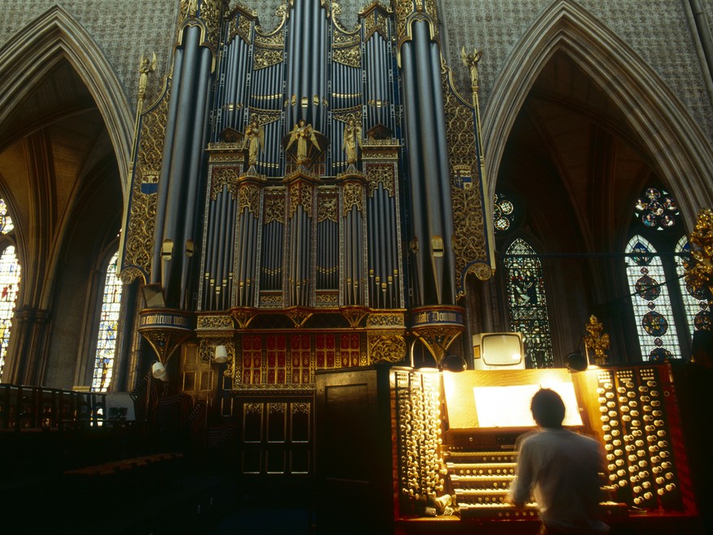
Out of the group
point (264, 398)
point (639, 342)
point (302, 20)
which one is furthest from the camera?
point (639, 342)

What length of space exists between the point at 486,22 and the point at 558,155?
17.2 ft

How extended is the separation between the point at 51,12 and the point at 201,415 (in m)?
8.64

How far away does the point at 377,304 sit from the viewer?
719 cm

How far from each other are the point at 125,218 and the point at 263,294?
2.63 m

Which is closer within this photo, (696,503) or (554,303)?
(696,503)

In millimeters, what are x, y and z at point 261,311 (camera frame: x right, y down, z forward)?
(-1309, 602, 7116)

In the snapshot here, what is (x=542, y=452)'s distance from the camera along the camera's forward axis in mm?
2750

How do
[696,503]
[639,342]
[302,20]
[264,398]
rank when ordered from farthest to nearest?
[639,342] > [302,20] > [264,398] > [696,503]

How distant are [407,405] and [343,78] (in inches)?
262

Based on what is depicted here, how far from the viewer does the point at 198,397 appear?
7.85 m

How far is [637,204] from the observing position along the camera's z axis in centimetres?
1427

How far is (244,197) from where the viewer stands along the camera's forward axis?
772cm

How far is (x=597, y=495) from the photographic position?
2668mm

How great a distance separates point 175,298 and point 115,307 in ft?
27.4

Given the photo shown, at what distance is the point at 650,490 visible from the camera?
4109 millimetres

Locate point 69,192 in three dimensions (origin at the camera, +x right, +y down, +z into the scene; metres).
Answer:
(-7.94, -2.07, 14.46)

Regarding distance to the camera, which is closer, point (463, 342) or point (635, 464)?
point (635, 464)

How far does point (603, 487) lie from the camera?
4063 millimetres

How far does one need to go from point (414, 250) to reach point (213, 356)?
10.9ft

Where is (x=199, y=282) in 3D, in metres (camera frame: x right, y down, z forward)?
(-2.24, 0.22, 7.44)

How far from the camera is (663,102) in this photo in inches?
378

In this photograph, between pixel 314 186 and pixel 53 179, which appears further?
pixel 53 179
